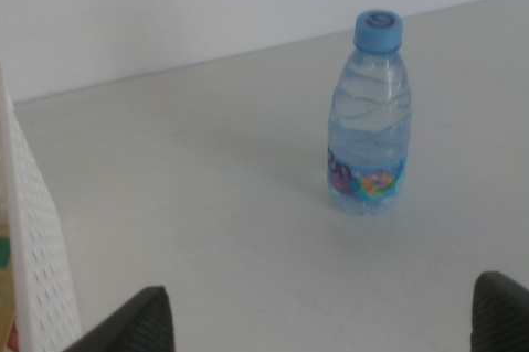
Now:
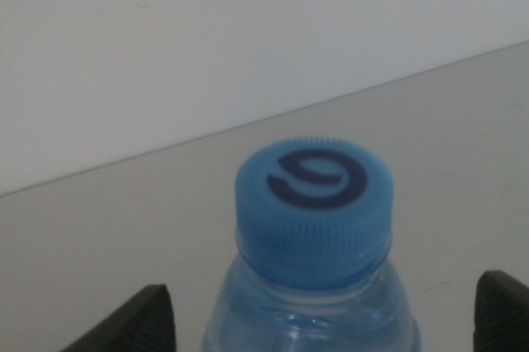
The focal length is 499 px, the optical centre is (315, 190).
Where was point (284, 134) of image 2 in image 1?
hidden
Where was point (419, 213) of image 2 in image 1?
[445, 92]
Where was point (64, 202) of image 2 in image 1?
[239, 74]
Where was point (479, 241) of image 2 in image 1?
[479, 108]
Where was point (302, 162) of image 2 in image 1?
hidden
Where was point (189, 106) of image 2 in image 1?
[309, 20]
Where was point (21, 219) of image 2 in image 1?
[218, 81]
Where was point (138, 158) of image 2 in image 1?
[277, 52]
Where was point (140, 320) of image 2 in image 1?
on the gripper
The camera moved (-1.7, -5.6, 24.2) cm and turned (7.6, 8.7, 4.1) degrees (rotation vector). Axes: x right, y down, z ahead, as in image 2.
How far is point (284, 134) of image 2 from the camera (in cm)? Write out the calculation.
Match in image 1: hidden, so can't triangulate
Depth ~ 41.1 cm
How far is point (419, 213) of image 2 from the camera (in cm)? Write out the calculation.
Match in image 1: (445, 92)
Lens distortion: small
With the camera's turn undone = (445, 92) rotated by (-7.6, -8.7, -4.1) degrees = (360, 155)
Parallax in x = 360 - 419 = -59 px
Pixels from centre = 360 - 315 = 45 px
Depth = (focal length * move right - pixels from centre * move ahead) / parallax = (499 * (-1.7) - 45 * 24.2) / (-59) = (-848.3 - 1089) / (-59) = -1937.3 / (-59) = 32.8 cm
